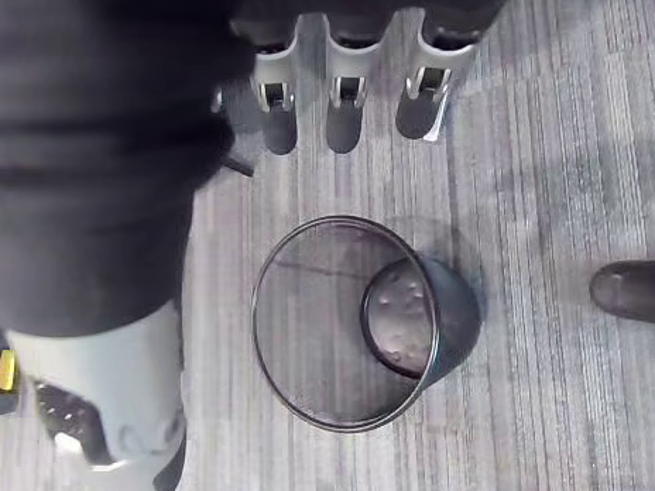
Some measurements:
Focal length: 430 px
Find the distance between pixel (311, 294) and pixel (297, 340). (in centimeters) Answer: Straight line: 6.6 cm.
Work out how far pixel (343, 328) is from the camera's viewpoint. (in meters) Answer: Approximately 0.640 m.
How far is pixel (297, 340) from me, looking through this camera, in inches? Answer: It's about 21.9 in away.
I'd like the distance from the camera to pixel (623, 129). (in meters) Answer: Its depth is about 0.577 m.
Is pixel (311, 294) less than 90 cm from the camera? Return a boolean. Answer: True
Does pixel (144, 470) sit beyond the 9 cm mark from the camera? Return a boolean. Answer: False
